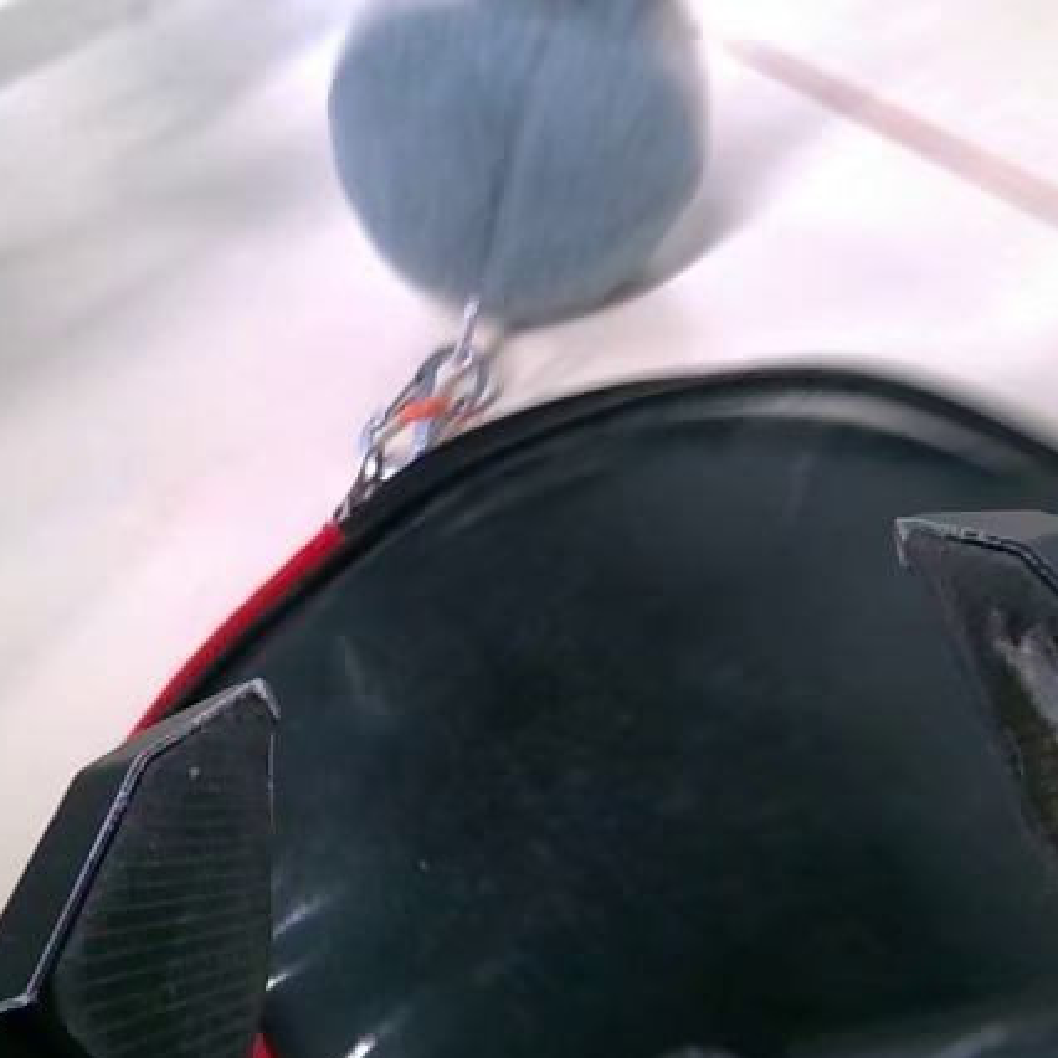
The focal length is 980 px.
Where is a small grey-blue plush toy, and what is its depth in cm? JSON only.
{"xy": [517, 137], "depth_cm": 18.2}
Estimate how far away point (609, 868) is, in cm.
14.9
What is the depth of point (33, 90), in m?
0.299
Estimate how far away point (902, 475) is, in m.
0.178
